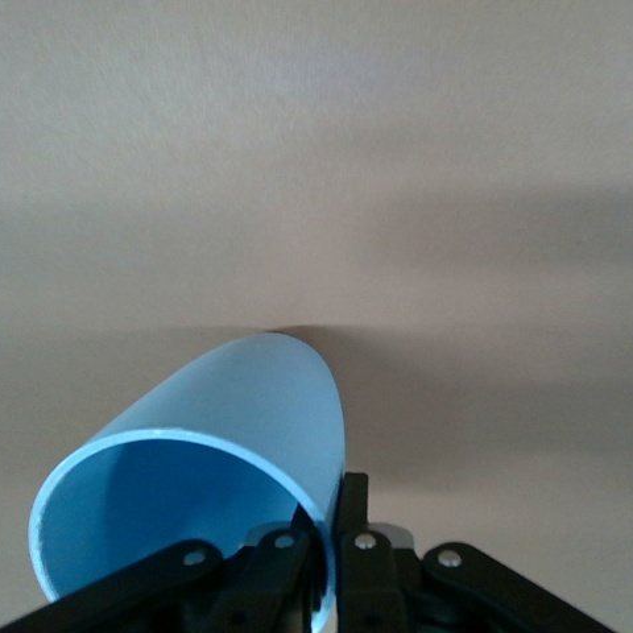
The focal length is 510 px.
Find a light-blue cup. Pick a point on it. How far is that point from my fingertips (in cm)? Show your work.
Where the fingertips would meet: pixel (340, 504), depth ≈ 16.4 cm
Light-blue cup: pixel (234, 442), depth ≈ 12.1 cm
Ahead = object depth − fingertip depth = 12.1 − 16.4 = -4.3 cm
Right of the fingertips ≈ -2.3 cm
Down from the fingertips ≈ -3.0 cm
Total distance = √(ahead² + right² + down²) = √((-4.3)² + (-2.3)² + (-3.0)²) = 5.7 cm
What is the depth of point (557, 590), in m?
0.267
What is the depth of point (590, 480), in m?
0.245
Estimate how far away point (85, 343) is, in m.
0.238
